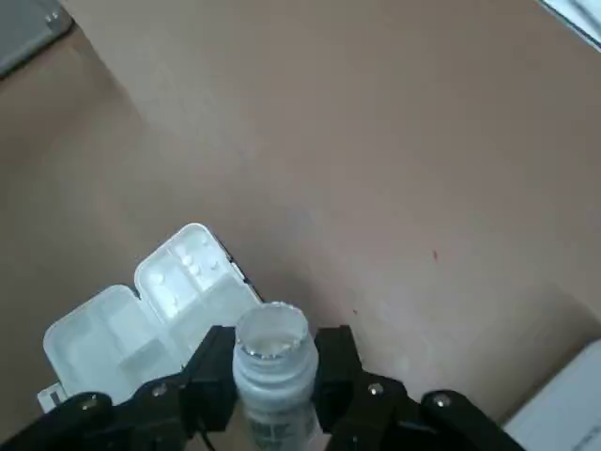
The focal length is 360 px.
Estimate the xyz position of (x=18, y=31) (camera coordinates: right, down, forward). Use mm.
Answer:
(-265, -184, 336)

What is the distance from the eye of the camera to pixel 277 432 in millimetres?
121

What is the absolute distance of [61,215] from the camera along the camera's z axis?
32.5 cm

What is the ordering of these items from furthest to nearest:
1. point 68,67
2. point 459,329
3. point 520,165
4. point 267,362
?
point 68,67 > point 520,165 > point 459,329 > point 267,362

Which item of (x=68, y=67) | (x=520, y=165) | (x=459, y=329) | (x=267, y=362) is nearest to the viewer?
(x=267, y=362)

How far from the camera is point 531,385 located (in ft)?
0.859

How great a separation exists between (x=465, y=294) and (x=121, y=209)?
0.974 ft

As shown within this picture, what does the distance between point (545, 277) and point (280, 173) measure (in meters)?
0.226

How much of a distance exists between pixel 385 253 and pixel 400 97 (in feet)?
0.461

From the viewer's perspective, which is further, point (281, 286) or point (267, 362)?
point (281, 286)

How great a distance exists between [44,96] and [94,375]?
0.273 metres

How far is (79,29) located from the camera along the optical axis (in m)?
0.368

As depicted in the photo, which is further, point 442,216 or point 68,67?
point 68,67

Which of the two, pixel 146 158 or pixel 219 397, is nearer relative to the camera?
pixel 219 397

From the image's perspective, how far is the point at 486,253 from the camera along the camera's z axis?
28.5 cm

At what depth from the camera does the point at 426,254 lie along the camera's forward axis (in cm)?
28.9

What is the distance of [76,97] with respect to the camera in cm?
35.1

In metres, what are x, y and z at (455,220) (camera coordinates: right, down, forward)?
(0.123, -0.007, 0.293)

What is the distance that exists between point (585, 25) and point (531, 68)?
7.1 centimetres

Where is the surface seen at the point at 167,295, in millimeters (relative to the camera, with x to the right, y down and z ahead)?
(-107, 52, 287)

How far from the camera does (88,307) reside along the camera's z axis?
0.284m

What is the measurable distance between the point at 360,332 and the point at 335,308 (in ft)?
0.084

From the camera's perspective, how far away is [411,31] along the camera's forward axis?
0.334 metres
